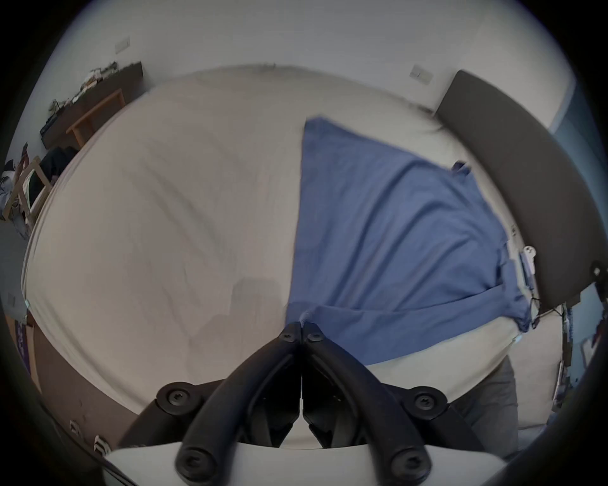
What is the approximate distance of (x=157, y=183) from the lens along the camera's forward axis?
22.5cm

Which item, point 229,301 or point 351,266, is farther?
point 351,266

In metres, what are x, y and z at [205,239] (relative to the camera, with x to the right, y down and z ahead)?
(-0.121, -0.005, 0.199)

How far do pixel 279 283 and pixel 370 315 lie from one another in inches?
4.27

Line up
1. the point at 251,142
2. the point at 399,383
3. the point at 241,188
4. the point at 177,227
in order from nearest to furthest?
the point at 399,383, the point at 177,227, the point at 241,188, the point at 251,142

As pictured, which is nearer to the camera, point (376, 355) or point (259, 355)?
point (259, 355)

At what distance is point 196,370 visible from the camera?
135 millimetres

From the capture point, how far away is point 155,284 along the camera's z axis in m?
0.165

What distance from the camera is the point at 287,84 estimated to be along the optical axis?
0.580 m

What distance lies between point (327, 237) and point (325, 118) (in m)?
0.391

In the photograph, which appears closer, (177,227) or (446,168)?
(177,227)

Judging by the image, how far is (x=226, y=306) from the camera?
172 mm

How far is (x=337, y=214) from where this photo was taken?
0.816 ft

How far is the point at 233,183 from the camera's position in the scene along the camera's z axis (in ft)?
0.810

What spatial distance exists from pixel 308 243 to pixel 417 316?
0.171 m

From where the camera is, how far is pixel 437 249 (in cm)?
24.4

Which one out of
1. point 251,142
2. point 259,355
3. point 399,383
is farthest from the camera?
point 251,142

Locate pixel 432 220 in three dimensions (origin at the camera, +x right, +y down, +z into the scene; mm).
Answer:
(239, -43, 279)

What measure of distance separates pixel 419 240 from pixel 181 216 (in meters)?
0.355

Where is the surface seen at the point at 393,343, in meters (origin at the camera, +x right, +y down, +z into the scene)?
(0.105, 0.117, 0.175)

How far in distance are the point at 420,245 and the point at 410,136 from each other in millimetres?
504

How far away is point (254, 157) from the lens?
282 mm

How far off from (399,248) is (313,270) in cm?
13.4
